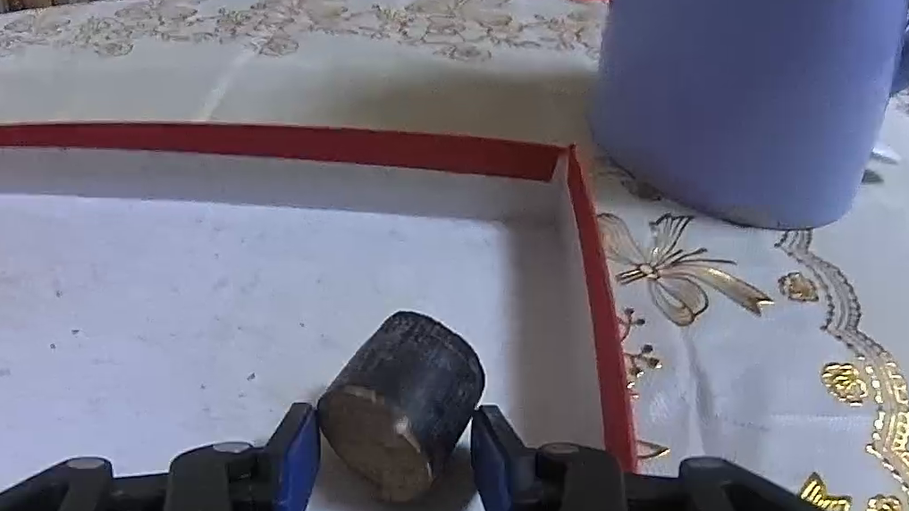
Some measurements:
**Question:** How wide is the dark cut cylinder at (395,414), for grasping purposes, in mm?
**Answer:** Around 29 millimetres

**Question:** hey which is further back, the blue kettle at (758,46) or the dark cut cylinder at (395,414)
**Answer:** The blue kettle

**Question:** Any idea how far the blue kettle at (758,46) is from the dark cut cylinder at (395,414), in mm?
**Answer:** Around 211 millimetres

